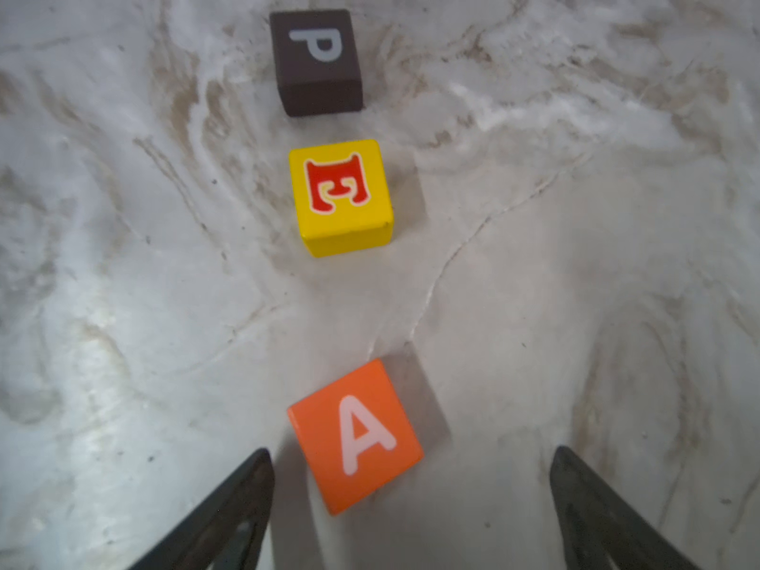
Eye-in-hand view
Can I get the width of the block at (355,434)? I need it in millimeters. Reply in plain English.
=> From the image, the width of the block at (355,434) is estimated at 29mm.
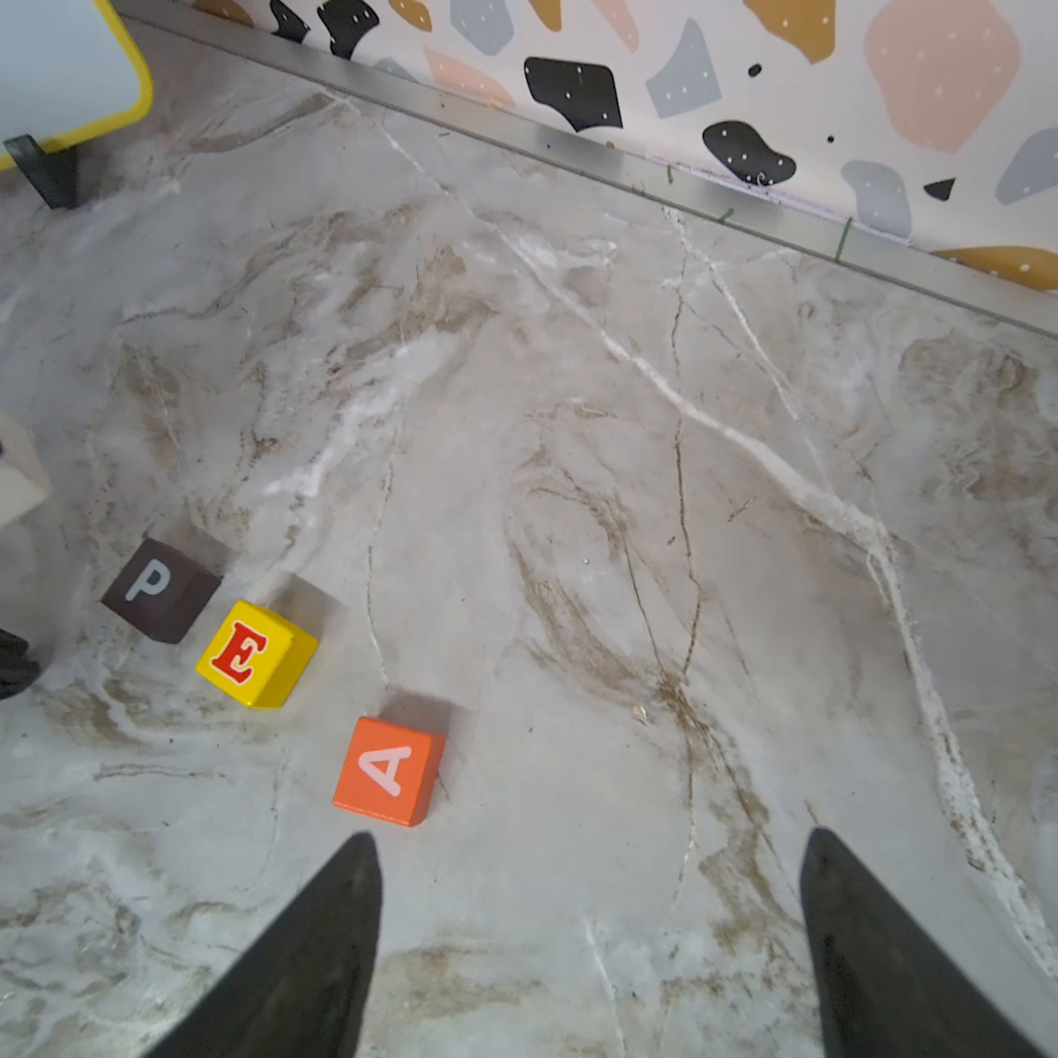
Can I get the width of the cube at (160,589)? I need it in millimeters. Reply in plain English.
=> From the image, the width of the cube at (160,589) is estimated at 34mm.
